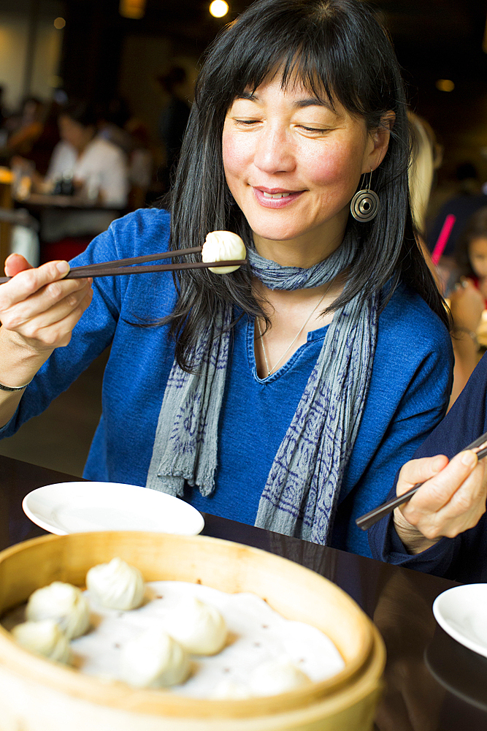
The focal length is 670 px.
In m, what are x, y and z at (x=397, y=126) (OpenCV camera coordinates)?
(0.30, -0.47, 1.31)

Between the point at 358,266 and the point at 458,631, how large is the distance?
80cm

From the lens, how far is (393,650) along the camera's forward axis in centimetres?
72

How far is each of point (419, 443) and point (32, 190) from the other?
18.5 feet

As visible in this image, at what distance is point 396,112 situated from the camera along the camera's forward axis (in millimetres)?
1294

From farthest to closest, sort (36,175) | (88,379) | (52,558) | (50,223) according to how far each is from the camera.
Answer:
(36,175)
(50,223)
(88,379)
(52,558)

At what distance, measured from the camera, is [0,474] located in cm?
101

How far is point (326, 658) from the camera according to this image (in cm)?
56

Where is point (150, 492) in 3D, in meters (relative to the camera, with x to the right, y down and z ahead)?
(-0.14, 0.19, 0.99)

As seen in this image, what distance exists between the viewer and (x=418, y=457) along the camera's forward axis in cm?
120

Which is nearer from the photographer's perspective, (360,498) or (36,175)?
(360,498)

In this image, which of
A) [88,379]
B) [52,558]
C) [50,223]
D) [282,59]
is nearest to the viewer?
[52,558]

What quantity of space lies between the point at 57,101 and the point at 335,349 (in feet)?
31.2

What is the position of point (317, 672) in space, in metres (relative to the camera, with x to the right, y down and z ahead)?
(0.06, 0.25, 0.55)

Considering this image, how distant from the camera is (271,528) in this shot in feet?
4.32

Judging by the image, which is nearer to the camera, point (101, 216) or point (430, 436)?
point (430, 436)

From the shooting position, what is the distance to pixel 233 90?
1.20 meters

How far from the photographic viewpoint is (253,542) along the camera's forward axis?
2.99 ft

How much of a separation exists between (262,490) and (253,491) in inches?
0.7

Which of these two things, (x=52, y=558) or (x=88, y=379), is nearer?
(x=52, y=558)

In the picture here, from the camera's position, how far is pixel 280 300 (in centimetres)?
143

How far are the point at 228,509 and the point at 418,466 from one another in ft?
1.67

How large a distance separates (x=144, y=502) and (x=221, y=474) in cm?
41
